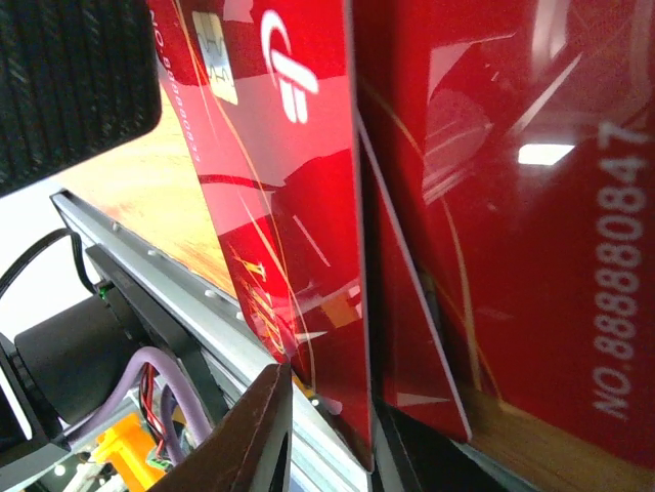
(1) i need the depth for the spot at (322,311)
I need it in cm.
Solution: Maybe 6.8 cm.
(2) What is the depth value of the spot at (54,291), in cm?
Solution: Roughly 50.8 cm from the viewpoint.
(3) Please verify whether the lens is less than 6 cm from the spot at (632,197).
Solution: yes
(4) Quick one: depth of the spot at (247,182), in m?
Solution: It's 0.067 m away.
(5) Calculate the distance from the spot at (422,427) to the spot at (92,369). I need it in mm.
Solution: About 222 mm apart.
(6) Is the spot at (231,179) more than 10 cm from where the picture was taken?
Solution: no
